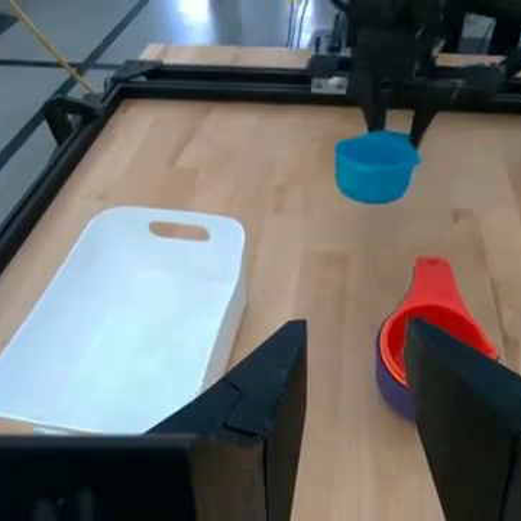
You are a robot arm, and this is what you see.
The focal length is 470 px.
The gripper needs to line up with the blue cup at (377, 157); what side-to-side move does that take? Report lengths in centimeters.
4.5 centimeters to the right
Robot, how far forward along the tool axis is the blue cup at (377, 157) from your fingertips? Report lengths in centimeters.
34.3 centimeters
